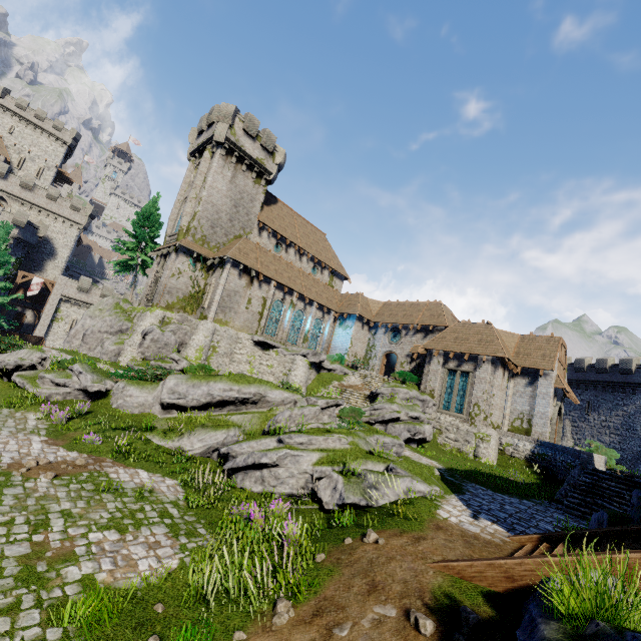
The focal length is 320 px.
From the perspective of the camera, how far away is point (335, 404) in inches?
685

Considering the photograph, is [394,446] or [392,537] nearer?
[392,537]

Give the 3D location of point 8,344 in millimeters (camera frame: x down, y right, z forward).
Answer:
(1419, -18815, 19328)

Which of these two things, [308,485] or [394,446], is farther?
[394,446]

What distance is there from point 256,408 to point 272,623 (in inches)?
474

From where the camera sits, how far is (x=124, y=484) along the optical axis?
10.1 meters

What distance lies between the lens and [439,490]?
10758 mm

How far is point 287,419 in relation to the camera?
1399 cm

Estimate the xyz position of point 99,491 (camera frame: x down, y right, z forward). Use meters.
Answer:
(4.97, -6.42, 9.32)

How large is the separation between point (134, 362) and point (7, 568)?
66.0 ft

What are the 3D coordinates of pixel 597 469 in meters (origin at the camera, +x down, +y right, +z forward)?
(6.90, 12.85, 14.87)

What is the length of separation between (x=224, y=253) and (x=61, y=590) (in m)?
25.1

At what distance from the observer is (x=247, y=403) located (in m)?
17.0

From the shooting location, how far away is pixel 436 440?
2542cm

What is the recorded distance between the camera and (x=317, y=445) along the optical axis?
1300 centimetres

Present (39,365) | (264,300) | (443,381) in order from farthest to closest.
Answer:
(264,300) → (443,381) → (39,365)

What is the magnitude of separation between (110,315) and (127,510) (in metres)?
24.6

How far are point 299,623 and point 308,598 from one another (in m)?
0.55

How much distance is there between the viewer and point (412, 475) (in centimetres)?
1107

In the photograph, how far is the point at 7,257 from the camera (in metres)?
27.6

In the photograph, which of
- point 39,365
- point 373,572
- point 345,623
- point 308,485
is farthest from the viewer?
point 39,365

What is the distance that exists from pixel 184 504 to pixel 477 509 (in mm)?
9210

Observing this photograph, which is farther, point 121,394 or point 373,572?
point 121,394
